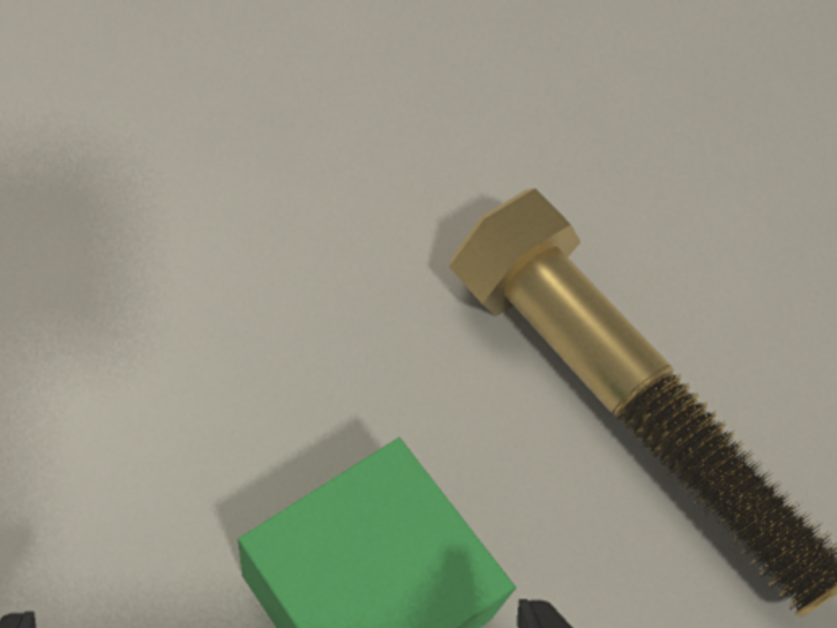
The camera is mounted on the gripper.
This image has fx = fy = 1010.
the bolt at (643, 390) vs the block at (372, 578) nearest fingers: The block.
end-effector offset to the point at (672, 619): 80 millimeters to the right / 32 millimeters down / 40 millimeters forward.
